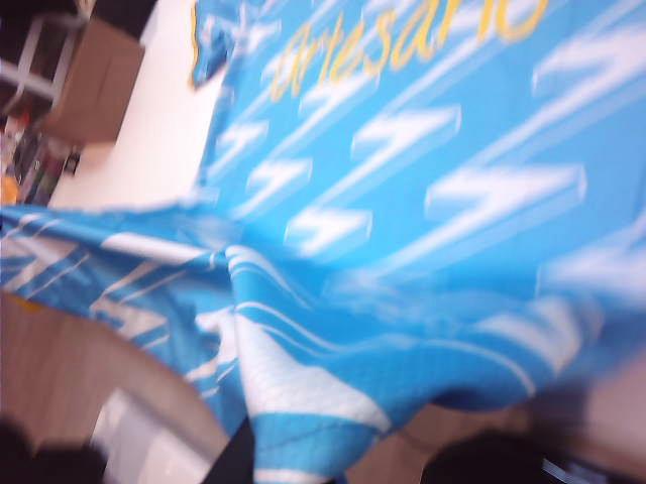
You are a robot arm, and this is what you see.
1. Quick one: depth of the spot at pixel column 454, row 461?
242 millimetres.
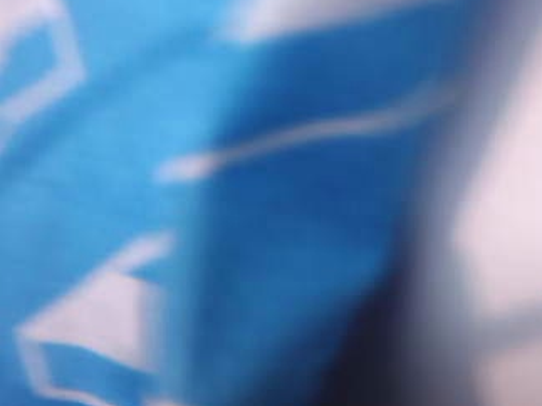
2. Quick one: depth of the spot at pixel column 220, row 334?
104 millimetres.
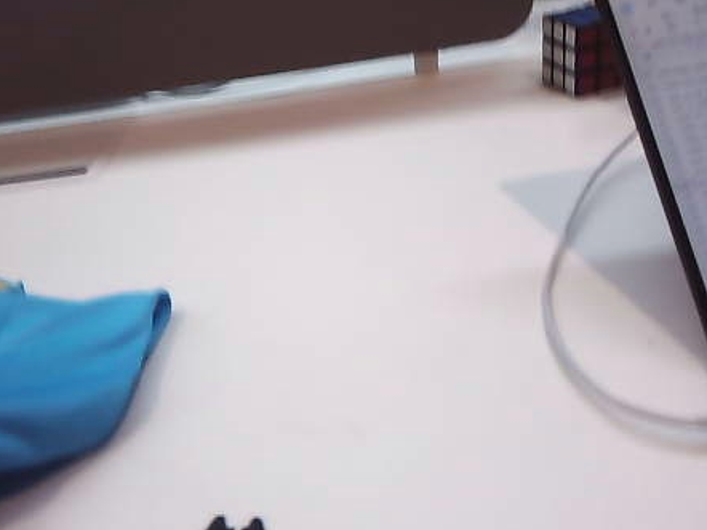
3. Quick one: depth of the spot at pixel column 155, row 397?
372 millimetres.
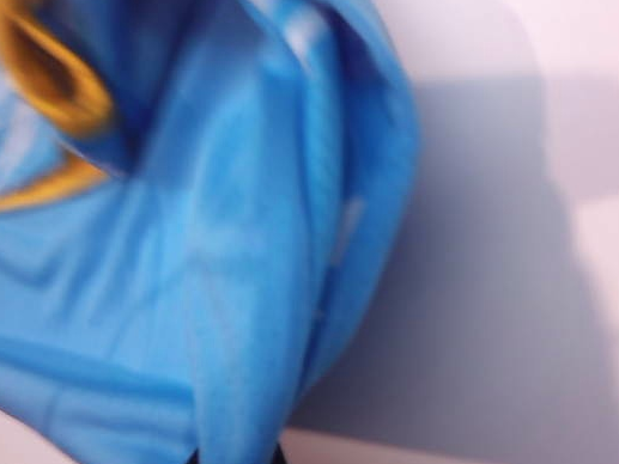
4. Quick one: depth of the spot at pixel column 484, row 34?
127 millimetres.
